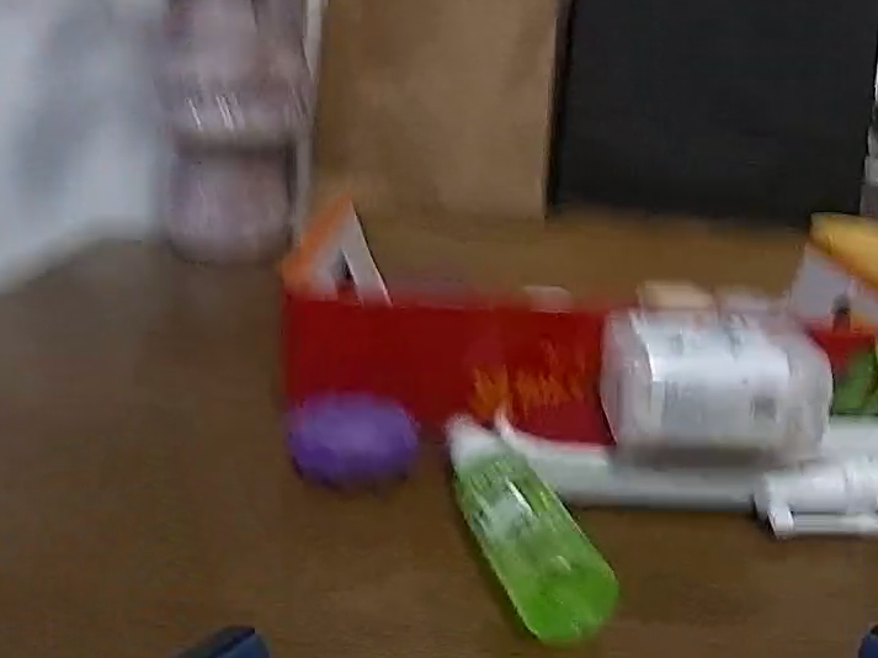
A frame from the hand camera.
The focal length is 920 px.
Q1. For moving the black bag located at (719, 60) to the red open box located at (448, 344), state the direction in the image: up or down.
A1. Down

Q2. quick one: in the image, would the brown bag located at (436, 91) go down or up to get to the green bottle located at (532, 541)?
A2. Down

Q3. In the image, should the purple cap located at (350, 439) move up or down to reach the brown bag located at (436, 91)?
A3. Up

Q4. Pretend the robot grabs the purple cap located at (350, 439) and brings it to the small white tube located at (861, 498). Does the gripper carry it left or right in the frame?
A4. Right

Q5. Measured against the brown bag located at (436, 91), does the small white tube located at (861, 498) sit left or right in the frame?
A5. Right

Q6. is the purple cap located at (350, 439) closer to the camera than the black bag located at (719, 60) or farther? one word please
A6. Closer

